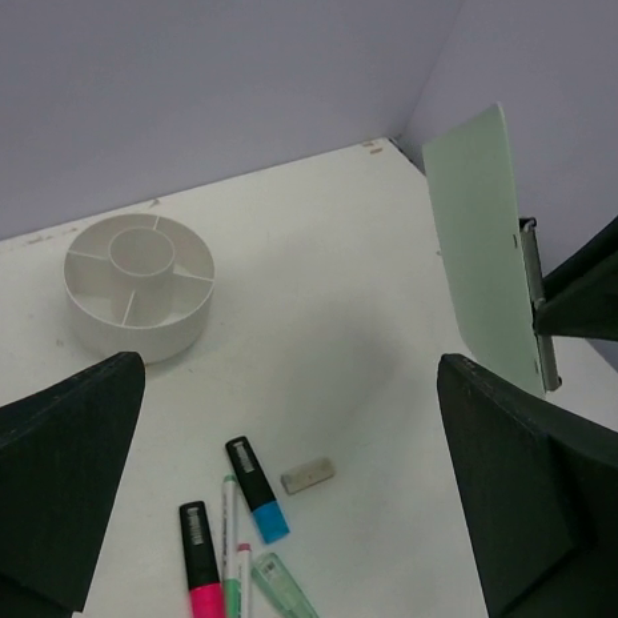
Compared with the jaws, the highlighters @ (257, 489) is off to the left.
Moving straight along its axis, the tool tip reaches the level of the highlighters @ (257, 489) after 9.7 cm.
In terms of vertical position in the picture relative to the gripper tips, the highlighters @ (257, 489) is further down.
